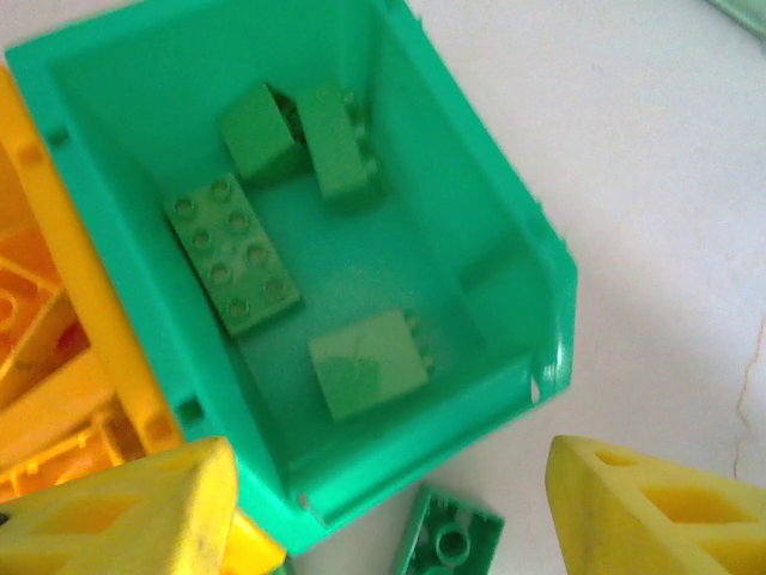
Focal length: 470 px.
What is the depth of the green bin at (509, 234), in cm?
13.9
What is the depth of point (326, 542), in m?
0.193
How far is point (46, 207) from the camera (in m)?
0.133
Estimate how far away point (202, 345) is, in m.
0.144
